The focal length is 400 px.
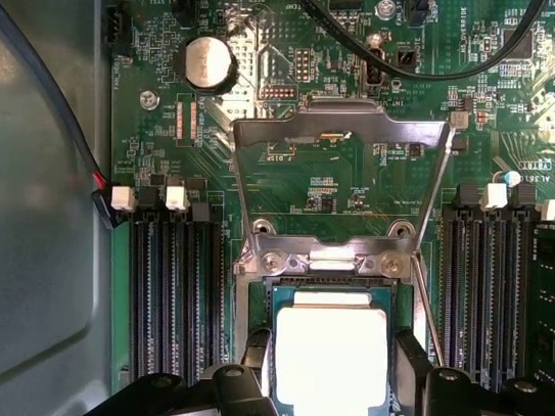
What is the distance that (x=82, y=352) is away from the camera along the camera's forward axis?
154 millimetres

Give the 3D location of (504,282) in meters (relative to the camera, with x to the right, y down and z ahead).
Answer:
(0.089, 0.029, 0.152)

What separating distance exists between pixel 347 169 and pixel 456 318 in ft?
0.242

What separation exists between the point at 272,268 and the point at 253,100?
0.068 meters

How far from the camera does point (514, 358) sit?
0.497 ft

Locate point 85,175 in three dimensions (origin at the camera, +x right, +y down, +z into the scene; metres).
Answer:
(-0.073, -0.012, 0.156)

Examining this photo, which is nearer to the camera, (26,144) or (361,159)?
(26,144)

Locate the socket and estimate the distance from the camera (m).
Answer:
(330,283), 0.157 m

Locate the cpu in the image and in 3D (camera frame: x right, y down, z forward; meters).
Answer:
(331, 361), at (0.021, 0.059, 0.153)

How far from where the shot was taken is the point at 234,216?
0.544 feet

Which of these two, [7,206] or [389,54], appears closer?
[7,206]

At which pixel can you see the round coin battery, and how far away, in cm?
(207, 62), 16.2 cm

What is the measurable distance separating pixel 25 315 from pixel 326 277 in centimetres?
10.2

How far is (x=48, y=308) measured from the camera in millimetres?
136

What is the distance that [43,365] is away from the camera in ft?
0.436

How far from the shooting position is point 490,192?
0.138 metres

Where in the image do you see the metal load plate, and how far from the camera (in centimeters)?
(339, 121), 10.7 centimeters

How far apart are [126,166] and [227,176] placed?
43 mm

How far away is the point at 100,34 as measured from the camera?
0.538 feet

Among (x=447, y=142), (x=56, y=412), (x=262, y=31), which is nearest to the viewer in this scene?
(x=447, y=142)

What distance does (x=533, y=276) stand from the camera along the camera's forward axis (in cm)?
14.8

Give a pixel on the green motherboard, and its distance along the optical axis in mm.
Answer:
[307,172], 163 mm
